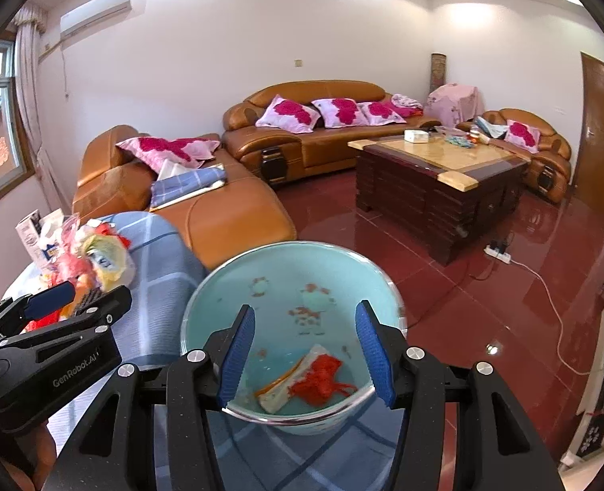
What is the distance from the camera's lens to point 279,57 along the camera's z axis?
7.028ft

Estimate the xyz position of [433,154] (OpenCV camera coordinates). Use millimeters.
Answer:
(695, -484, 1118)

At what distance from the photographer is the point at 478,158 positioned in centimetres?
109.3

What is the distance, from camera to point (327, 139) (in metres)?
1.84

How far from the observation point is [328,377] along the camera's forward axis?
33.5 cm

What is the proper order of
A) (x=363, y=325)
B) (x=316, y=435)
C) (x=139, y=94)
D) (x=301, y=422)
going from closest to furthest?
(x=363, y=325) → (x=301, y=422) → (x=316, y=435) → (x=139, y=94)

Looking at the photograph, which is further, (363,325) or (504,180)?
(504,180)

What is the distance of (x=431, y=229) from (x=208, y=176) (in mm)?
1084

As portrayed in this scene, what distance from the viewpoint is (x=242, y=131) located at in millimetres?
1919

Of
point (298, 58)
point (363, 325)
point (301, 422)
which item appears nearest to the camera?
point (363, 325)

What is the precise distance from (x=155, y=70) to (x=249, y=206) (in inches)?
84.45

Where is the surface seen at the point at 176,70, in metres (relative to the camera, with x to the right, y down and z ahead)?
(-1.244, -1.744, 1.760)

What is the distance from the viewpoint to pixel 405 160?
3.462 feet

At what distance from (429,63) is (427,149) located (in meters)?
3.42

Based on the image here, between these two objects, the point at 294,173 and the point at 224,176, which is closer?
the point at 224,176

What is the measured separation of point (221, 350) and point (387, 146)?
1.42 meters

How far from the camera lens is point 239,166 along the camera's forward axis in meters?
1.35

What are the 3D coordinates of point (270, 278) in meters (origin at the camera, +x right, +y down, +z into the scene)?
(-0.043, 0.045, 0.333)

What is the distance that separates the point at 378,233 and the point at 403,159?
452 mm

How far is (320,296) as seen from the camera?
1.140 ft

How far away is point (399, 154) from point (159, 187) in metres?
1.21

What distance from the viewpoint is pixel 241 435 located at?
0.28 metres

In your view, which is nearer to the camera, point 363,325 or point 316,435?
point 363,325
